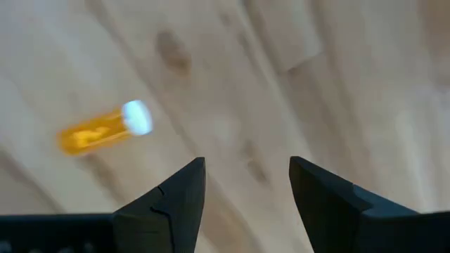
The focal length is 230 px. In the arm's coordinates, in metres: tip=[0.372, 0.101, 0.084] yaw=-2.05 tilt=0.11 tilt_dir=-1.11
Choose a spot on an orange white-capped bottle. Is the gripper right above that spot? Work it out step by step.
Orange white-capped bottle: pixel (127, 122)
Where the gripper would land: (235, 121)
Error right in the picture ≈ -0.085 m
Error up in the picture ≈ 0.003 m
Picture right, in the arm's axes = (cos(yaw), sin(yaw)) = (cos(-2.05), sin(-2.05)) = (-0.461, -0.887)
Picture up, in the arm's axes = (-sin(yaw), cos(yaw)) = (0.887, -0.461)
Move = error right × picture right + error up × picture up = -0.085 × (-0.461, -0.887) + 0.003 × (0.887, -0.461) = (0.042, 0.074) m
New position = tip + move = (0.372, 0.101) + (0.042, 0.074) = (0.414, 0.175) m
Length of the move = √(0.042² + 0.074²) = 0.085 m
Lined up (within 0.02 m)? 0.085 ≥ 0.02, so no
